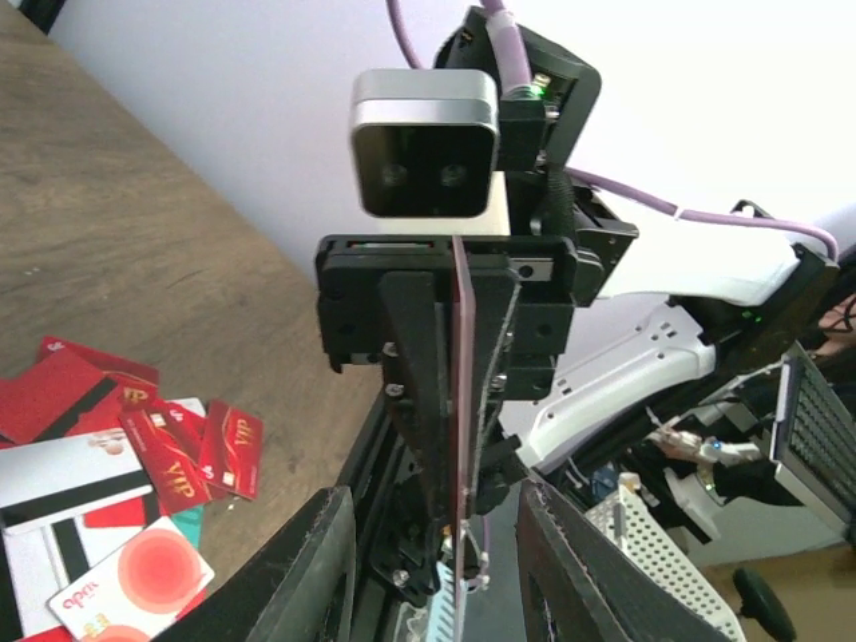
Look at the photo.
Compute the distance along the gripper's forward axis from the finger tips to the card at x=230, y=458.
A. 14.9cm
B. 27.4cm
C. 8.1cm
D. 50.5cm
B. 27.4cm
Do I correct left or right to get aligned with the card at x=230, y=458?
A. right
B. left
B. left
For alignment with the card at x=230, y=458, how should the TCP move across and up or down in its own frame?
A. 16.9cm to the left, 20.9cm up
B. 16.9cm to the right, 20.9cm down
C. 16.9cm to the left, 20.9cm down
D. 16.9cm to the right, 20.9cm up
C. 16.9cm to the left, 20.9cm down
